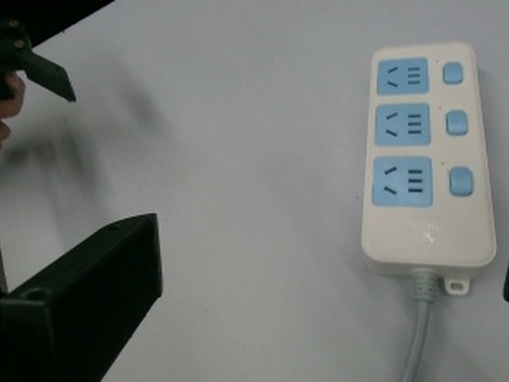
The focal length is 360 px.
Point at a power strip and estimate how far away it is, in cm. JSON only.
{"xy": [428, 229], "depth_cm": 19.7}
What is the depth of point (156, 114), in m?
0.333
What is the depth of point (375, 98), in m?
0.245
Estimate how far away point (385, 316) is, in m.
0.207
